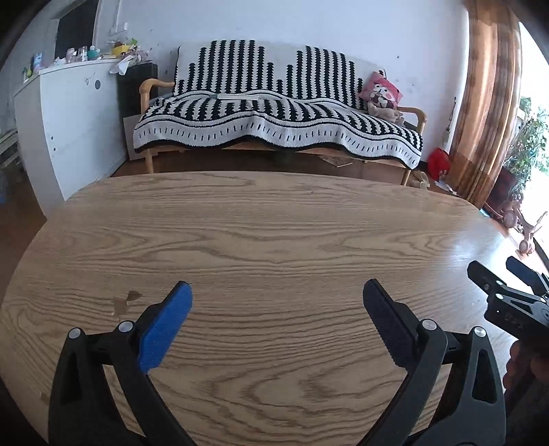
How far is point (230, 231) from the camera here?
282 mm

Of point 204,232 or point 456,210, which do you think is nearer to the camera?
point 204,232

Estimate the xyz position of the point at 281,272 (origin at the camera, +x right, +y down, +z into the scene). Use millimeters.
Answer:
(7, 56, 237)

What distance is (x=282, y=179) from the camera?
0.41m

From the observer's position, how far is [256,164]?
1.49 m

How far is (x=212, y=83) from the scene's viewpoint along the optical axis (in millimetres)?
1170

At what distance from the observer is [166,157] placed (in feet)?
4.80

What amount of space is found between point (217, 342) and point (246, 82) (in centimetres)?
149.1

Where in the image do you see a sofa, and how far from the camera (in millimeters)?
(275, 113), 908 millimeters

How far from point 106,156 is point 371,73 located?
2099mm

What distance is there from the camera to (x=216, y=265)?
0.768 feet

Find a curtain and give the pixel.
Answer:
(487,103)

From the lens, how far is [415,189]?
1.526 feet

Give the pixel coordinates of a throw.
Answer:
[261, 124]

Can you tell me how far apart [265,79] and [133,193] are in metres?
1.29

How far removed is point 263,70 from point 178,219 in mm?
1380

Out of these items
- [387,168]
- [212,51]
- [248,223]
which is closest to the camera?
[248,223]

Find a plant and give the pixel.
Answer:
[525,137]

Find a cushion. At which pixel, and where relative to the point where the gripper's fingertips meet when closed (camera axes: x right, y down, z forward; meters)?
(380, 90), offset (0.770, -1.007, 1.056)

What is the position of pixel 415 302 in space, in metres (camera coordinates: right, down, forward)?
(0.177, 0.101, 0.211)

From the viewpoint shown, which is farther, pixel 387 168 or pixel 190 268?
pixel 387 168

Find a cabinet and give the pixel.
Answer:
[69, 120]

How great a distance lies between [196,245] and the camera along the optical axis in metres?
0.25
